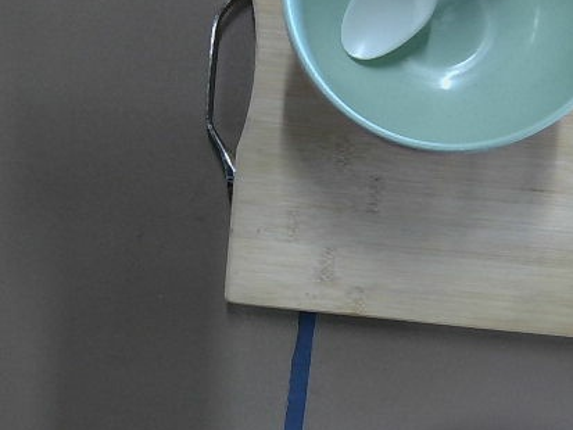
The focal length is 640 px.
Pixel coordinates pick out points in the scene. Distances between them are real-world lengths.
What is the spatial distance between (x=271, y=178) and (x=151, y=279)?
0.273 feet

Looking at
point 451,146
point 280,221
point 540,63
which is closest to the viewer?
point 451,146

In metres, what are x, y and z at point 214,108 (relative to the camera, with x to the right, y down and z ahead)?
(-0.037, -0.055, 0.338)

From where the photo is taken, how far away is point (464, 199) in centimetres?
32.5

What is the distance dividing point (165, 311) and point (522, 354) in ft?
0.621

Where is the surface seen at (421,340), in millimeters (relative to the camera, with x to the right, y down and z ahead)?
(71, 66, 334)

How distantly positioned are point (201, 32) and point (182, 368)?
176 millimetres

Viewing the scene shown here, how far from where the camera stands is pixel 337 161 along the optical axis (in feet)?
1.072

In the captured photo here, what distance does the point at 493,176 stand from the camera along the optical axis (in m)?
0.324

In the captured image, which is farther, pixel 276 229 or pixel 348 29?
pixel 276 229

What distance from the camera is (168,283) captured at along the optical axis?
13.39 inches

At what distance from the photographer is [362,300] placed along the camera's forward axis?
32.9 cm

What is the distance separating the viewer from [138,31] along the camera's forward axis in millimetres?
338

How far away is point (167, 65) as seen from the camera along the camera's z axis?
33.8cm

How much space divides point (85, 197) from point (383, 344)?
0.175 meters

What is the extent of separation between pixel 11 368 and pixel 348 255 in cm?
18.9

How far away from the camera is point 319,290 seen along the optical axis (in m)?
0.330

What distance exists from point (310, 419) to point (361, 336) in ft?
0.172

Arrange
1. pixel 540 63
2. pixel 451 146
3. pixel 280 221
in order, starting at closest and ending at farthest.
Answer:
1. pixel 451 146
2. pixel 540 63
3. pixel 280 221

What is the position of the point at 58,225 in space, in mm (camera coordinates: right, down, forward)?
(-119, 6, 343)

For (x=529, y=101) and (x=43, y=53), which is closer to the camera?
(x=529, y=101)

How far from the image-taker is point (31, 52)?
0.341 metres
